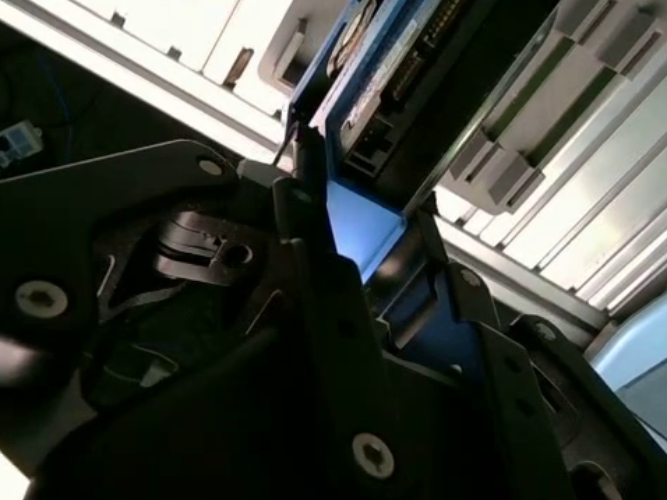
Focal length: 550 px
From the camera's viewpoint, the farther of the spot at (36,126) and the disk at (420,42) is the spot at (36,126).
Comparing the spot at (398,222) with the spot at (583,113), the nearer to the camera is the spot at (398,222).
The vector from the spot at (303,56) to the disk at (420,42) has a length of 22.3 centimetres.
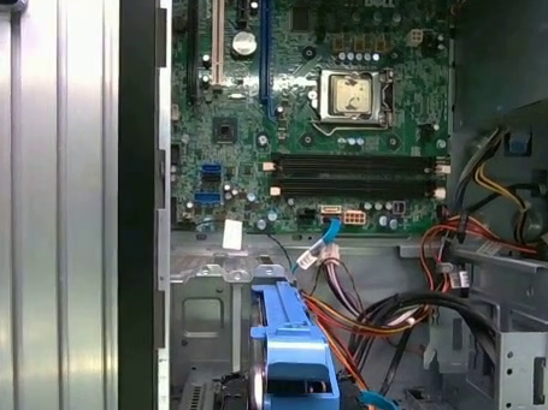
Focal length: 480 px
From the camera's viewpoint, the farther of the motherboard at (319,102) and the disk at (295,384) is the motherboard.
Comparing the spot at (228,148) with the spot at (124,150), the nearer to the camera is the spot at (124,150).
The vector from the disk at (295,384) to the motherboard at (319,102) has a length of 31.5 centimetres.
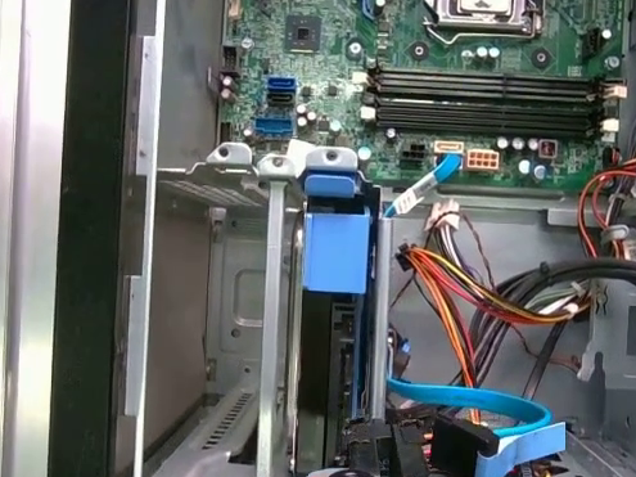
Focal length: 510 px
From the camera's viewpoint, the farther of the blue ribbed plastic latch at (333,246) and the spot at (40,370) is the spot at (40,370).
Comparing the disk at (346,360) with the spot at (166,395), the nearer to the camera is the disk at (346,360).
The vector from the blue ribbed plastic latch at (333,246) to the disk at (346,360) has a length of 4.1 centimetres.
